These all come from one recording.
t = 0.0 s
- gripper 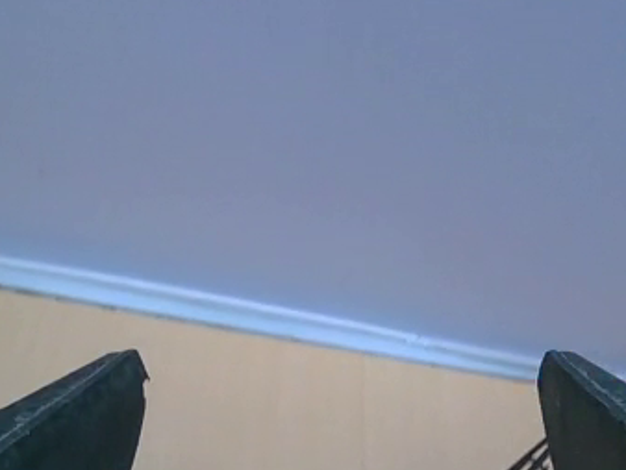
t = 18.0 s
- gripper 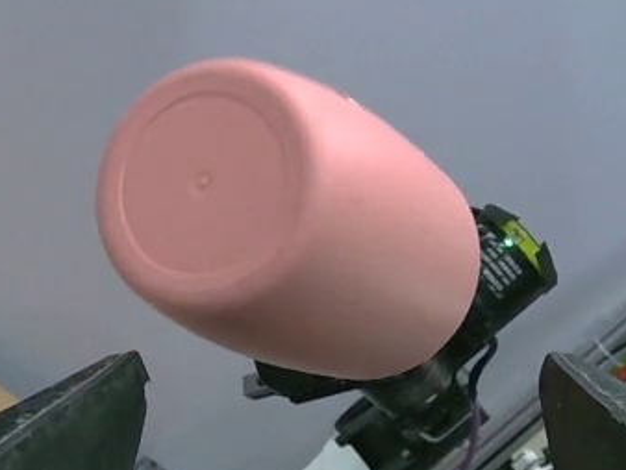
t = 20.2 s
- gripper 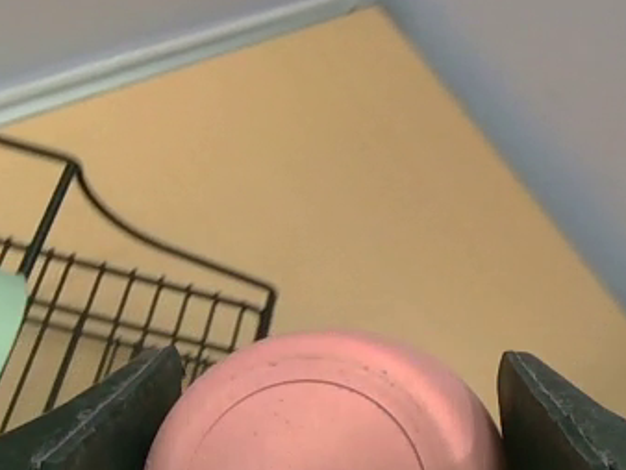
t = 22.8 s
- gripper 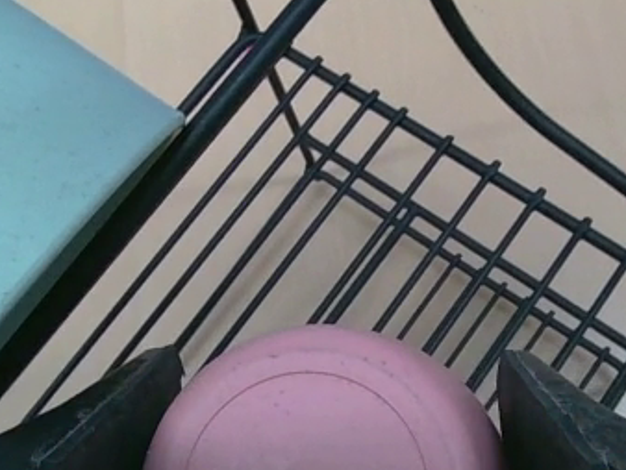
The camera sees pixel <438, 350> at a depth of 36 cm.
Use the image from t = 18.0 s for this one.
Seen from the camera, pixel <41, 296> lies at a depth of 87 cm.
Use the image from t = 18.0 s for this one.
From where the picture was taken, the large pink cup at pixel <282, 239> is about 16 cm away.
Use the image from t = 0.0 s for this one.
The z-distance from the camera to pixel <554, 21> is 52 cm.
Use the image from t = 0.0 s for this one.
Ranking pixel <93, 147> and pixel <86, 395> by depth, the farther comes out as pixel <93, 147>.
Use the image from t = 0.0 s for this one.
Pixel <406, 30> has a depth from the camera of 54 cm.
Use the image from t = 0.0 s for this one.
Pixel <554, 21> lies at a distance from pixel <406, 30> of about 11 cm.
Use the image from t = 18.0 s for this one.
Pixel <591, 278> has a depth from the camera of 80 cm.
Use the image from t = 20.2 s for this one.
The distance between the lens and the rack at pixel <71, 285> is 59 cm.
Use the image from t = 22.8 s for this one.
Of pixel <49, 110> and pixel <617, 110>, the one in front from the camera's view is pixel <49, 110>.
